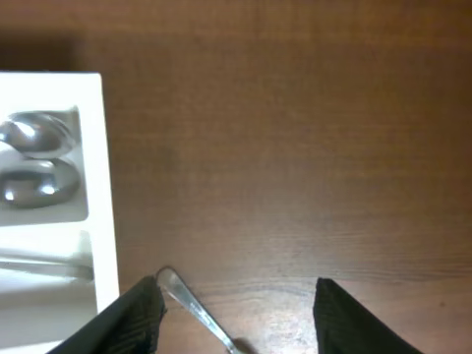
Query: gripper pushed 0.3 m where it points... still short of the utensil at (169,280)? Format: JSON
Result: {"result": false}
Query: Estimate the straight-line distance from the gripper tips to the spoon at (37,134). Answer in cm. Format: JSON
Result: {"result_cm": 25.0}
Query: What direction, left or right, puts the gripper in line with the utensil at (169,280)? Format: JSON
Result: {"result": "left"}
